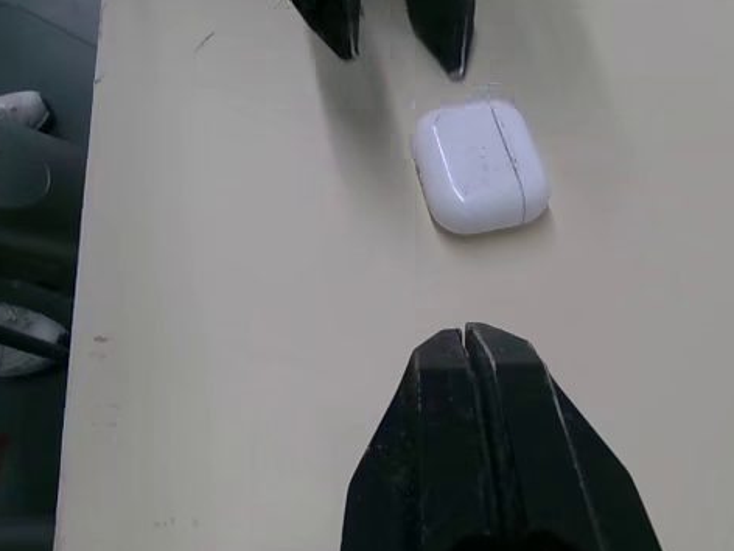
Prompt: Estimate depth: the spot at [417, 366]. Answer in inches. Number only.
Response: 3.1

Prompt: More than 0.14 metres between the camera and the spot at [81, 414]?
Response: Yes

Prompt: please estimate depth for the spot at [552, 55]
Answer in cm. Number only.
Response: 25.7

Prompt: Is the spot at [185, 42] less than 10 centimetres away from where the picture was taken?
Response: No

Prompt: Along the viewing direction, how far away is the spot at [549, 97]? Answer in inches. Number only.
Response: 9.8

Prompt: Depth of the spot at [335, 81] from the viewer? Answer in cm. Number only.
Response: 25.2

